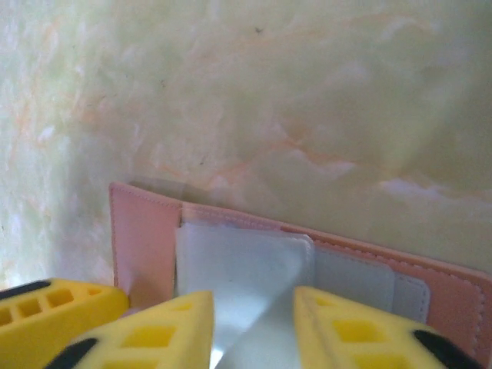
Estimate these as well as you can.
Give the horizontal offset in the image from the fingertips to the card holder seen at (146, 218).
left 51mm
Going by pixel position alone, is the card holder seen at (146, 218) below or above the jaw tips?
above
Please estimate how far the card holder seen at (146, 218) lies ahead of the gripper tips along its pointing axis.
55mm
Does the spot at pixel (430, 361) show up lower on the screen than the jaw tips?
yes
